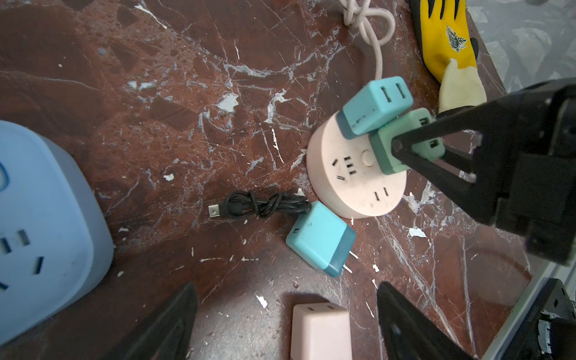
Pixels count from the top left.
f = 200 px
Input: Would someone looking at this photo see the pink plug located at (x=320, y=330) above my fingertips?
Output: no
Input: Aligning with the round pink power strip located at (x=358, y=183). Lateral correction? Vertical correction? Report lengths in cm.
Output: 6.5 cm right / 0.2 cm up
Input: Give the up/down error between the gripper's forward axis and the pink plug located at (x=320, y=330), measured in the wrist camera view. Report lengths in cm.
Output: 6.6 cm down
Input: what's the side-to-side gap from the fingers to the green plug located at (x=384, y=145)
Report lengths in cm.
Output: 8.7 cm right
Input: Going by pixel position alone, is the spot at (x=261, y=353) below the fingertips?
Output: yes
